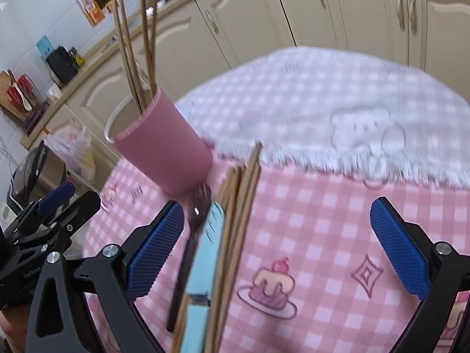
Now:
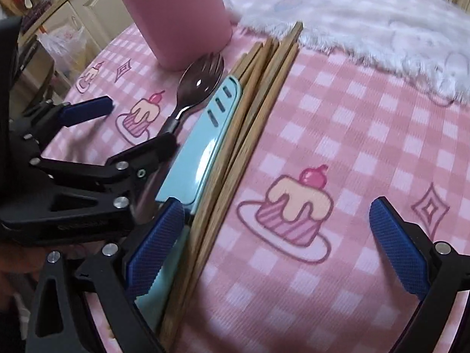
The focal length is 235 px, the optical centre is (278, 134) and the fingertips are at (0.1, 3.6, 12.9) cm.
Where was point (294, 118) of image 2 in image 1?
[263, 227]
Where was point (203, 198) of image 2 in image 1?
[214, 288]
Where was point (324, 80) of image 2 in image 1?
[281, 192]
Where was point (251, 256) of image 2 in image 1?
[249, 319]
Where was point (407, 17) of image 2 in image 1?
[347, 105]
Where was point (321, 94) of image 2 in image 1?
[279, 204]
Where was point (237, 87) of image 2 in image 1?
[221, 211]
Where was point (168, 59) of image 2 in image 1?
[169, 188]
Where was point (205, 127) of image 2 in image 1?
[206, 242]
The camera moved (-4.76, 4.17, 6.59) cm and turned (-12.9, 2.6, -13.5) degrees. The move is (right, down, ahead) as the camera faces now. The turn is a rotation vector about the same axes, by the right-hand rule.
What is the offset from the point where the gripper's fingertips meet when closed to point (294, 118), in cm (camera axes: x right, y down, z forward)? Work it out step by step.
Match in image 1: (263, 227)
Lens distortion: small
With the camera's turn undone = (263, 227) rotated by (12.9, -2.6, 13.5) degrees = (239, 164)
Shift in x = 239 - 294 = -55 px
Pixels from centre = 239 - 278 = -39 px
Depth = (focal length * move right - pixels from centre * move ahead) / shift = (235 * (-4.76) - (-39) * 6.59) / (-55) = (-1118.6 - (-257.01)) / (-55) = -861.59 / (-55) = 15.7 cm
Right of the camera = (x - centre x) * depth / focal length = (294 - 278) * 15.7 / 235 = 1.1 cm
Down from the camera = (y - centre y) * depth / focal length = (118 - 134) * 15.7 / 235 = -1.1 cm
From the fingertips = (right, down, depth) - fingertips = (1.1, -1.1, 15.7) - (0.1, 3.6, 12.9) = (1.0, -4.7, 2.8) cm
Is that point where the fingertips would close? no
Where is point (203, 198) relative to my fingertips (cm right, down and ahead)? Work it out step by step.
Match in image 1: (214, 288)
Lens distortion: too large to triangulate
Depth by eye: about 12.0 cm
Right of the camera: about -4.1 cm
Down from the camera: about 3.5 cm
From the fingertips = (right, down, depth) - fingertips = (-4.1, 3.5, 12.0) - (0.1, 3.6, 12.9) = (-4.2, -0.1, -0.9) cm
Is that point where the fingertips would close? maybe
